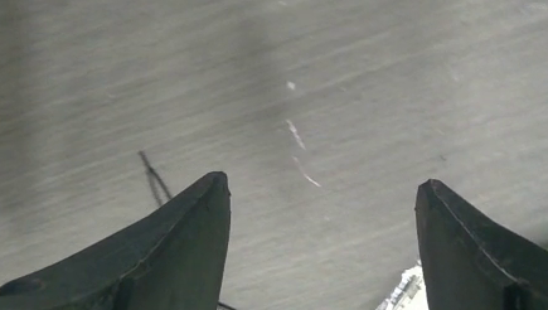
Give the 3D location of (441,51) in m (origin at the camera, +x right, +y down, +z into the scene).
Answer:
(0.086, -0.053, 0.269)

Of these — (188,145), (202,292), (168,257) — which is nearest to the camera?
(168,257)

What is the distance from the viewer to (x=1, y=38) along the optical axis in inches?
11.28

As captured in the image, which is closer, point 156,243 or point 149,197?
point 156,243

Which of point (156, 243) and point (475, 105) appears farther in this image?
point (475, 105)

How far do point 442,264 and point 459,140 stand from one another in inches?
7.02

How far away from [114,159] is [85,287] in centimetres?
22.4

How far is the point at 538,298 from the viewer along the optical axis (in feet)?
0.211

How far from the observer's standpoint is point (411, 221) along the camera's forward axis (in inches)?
11.37

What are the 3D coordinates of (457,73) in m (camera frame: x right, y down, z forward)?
(0.095, -0.042, 0.270)

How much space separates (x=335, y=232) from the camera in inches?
11.55

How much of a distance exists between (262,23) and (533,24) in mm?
138

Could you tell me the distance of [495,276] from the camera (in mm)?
79

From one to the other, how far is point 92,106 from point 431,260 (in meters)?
0.215

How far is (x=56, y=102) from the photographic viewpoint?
0.291 m

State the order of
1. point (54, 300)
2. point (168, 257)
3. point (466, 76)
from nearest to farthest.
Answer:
point (54, 300)
point (168, 257)
point (466, 76)

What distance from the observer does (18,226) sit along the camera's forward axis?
30.8 centimetres

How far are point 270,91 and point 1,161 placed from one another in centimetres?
14.6

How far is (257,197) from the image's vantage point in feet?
0.961

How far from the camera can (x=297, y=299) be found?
0.995 feet

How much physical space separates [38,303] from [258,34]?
224 mm

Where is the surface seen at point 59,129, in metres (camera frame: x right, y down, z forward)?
(-0.110, -0.014, 0.294)

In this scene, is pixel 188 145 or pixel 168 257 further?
pixel 188 145
